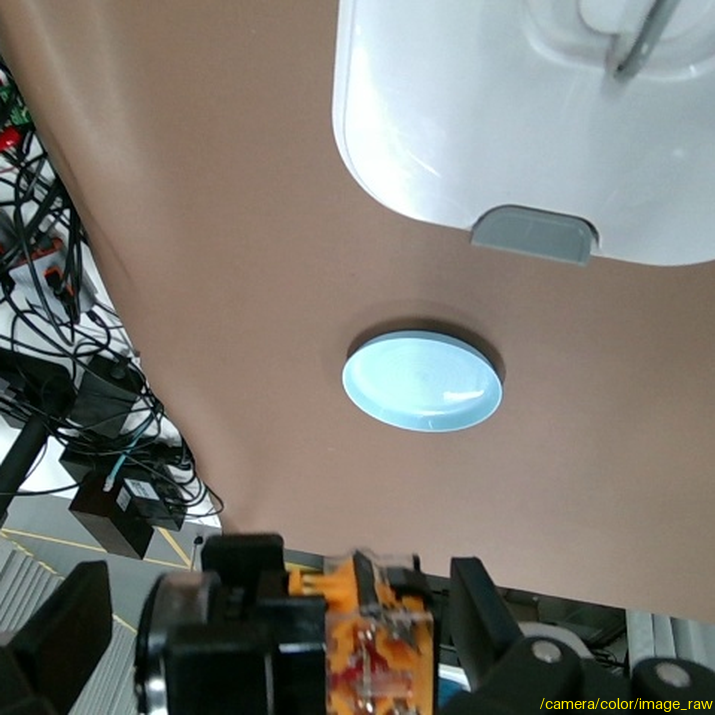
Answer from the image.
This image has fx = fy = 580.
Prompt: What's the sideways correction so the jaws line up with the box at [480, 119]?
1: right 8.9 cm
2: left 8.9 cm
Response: 1

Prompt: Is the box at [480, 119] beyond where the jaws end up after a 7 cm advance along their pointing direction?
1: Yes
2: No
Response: 1

